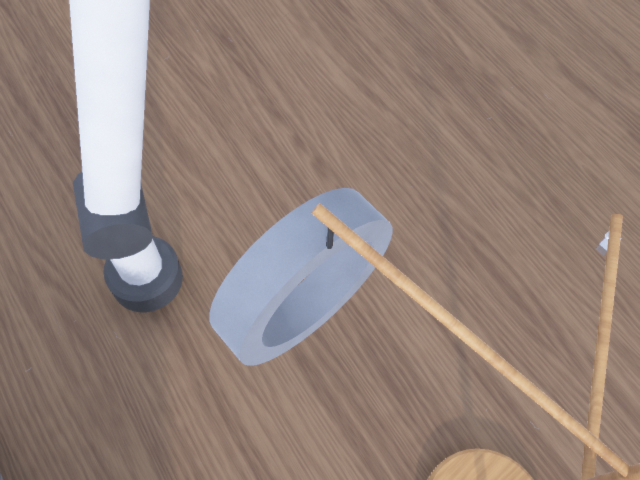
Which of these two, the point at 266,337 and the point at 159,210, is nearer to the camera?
the point at 266,337

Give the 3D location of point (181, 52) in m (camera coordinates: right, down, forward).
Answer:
(-0.167, -0.227, 0.743)

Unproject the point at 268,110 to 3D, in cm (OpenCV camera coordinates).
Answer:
(-5.9, -14.9, 70.6)

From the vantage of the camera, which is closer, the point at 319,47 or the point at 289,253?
the point at 289,253

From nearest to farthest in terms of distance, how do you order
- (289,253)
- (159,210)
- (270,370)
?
(289,253)
(270,370)
(159,210)

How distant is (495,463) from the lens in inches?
20.44

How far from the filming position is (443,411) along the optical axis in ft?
1.811

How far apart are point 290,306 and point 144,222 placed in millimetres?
171

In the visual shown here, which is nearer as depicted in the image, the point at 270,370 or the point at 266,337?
the point at 266,337

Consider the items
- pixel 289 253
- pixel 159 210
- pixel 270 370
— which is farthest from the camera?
pixel 159 210

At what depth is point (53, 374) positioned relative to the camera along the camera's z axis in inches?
21.86

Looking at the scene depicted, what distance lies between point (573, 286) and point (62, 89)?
601mm

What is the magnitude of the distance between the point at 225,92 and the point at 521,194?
13.93 inches

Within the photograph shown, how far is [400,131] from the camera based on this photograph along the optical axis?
0.699m

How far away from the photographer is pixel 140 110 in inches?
14.99

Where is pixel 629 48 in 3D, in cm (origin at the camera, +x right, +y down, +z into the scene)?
(38.9, -24.1, 77.3)

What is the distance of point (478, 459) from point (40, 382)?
390 millimetres

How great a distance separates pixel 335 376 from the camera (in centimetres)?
56.3

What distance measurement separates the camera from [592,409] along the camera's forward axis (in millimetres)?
339

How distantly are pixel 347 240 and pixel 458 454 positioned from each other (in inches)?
13.47

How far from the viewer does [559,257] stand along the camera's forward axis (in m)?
0.630

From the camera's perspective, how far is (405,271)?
61.6 cm

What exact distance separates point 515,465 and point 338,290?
27.8cm
